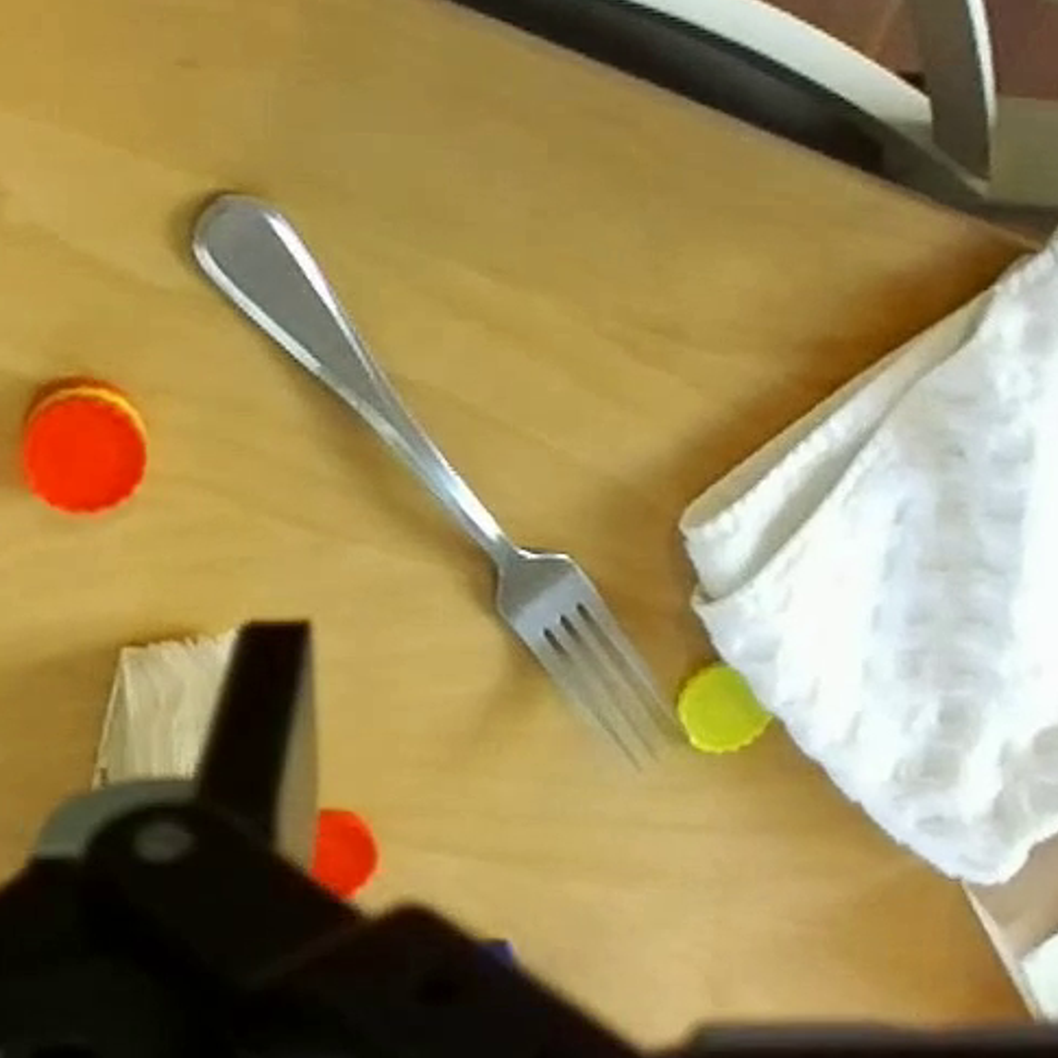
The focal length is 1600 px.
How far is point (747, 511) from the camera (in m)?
0.46
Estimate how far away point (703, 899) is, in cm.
53.9
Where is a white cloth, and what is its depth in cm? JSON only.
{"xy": [960, 550], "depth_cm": 47.6}
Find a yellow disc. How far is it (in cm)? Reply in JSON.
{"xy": [718, 710], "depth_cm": 50.4}
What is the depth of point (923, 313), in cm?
46.8
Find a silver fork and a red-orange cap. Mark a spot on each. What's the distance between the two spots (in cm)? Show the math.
Silver fork: at (254, 256), depth ≈ 41.2 cm
Red-orange cap: at (88, 448), depth ≈ 41.3 cm
Gap in the image plane ≈ 6.6 cm
Depth gap = 41.3 - 41.2 = 0.1 cm
Straight-line distance = √(gap in the image plane² + depth gap²) = √(6.6² + 0.1²) = 6.6 cm
